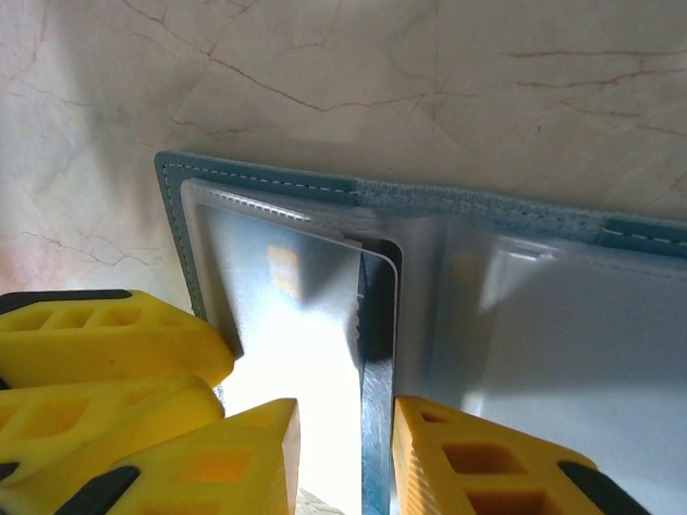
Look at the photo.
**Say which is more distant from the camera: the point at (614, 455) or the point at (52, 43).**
point at (52, 43)

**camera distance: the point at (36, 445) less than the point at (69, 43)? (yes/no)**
yes

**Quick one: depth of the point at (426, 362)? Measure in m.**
0.095

